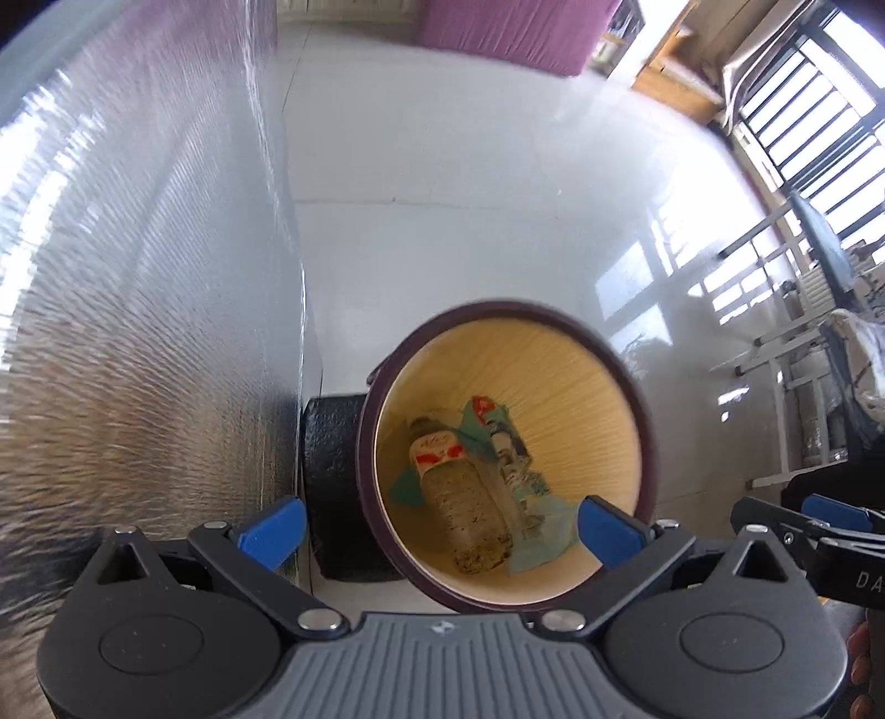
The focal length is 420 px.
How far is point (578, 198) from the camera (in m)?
1.077
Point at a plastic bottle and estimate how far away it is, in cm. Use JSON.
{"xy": [462, 491], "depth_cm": 40.3}
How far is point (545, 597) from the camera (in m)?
0.282
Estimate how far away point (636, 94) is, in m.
1.457
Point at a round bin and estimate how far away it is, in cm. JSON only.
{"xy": [608, 399], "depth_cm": 35.2}
